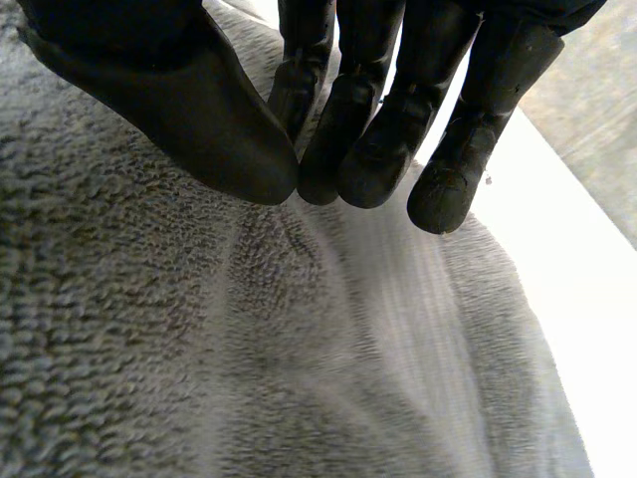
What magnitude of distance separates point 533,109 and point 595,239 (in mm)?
278

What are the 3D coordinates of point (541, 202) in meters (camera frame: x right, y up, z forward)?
(0.253, 0.037, 0.434)

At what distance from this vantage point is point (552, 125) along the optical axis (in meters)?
0.622

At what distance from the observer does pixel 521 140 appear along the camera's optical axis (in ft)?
1.766

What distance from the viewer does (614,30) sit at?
21.89 inches

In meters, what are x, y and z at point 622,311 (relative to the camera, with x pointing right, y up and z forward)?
(0.302, -0.074, 0.382)

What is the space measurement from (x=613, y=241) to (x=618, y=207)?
0.088 m

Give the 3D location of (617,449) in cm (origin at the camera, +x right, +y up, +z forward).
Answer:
(18.9, -13.3, 24.3)

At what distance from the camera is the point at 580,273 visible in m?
0.380

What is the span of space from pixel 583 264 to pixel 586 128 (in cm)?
30.3

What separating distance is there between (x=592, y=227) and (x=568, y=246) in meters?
0.125

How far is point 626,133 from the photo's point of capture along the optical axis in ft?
1.802

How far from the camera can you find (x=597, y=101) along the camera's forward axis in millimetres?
574

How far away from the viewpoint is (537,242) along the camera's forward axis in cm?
36.6

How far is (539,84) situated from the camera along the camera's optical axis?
63.4cm

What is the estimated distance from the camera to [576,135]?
597 mm
